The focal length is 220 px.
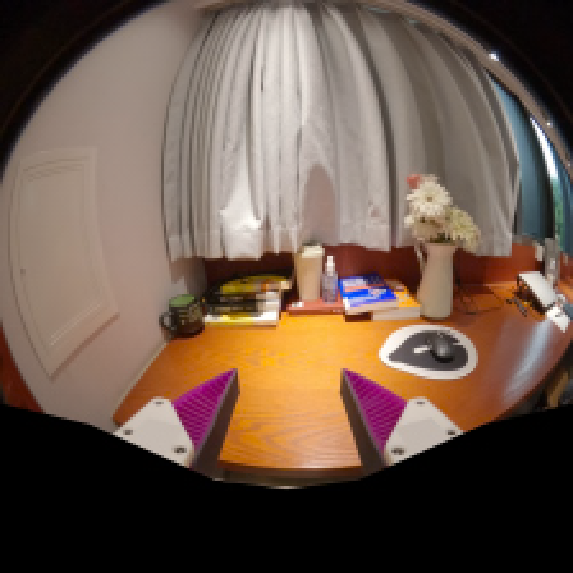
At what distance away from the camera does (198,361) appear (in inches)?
18.46

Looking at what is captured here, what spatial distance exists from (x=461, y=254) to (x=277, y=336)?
75.9 centimetres

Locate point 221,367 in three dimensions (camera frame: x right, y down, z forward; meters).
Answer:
(-0.143, 0.177, 0.452)

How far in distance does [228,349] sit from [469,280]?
931 mm

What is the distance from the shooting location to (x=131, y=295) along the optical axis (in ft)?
1.373

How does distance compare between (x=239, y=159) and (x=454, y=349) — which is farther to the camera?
(x=239, y=159)

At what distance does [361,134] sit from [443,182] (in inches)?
14.20

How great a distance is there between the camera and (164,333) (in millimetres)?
540

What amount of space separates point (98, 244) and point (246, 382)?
1.336 ft

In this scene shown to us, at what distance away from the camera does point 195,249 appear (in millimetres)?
595

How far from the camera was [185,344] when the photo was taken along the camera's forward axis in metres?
0.538

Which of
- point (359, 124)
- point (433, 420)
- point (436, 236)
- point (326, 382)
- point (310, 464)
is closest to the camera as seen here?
point (433, 420)

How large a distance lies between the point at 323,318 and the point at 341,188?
40.2 cm

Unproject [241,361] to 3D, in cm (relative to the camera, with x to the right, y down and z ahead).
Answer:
(-10.0, 16.7, 46.7)

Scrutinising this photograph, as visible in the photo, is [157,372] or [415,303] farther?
[415,303]

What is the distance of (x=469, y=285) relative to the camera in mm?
696

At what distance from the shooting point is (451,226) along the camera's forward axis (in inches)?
15.95

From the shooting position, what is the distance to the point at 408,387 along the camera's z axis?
339 mm

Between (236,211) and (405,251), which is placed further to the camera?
(405,251)

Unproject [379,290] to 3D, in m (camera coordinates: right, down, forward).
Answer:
(0.268, 0.013, 0.611)

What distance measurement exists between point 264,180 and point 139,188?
1.041 feet

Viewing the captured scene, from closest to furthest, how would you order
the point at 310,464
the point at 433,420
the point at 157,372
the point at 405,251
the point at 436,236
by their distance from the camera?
the point at 433,420
the point at 310,464
the point at 157,372
the point at 436,236
the point at 405,251

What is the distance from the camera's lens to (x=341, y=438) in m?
0.270
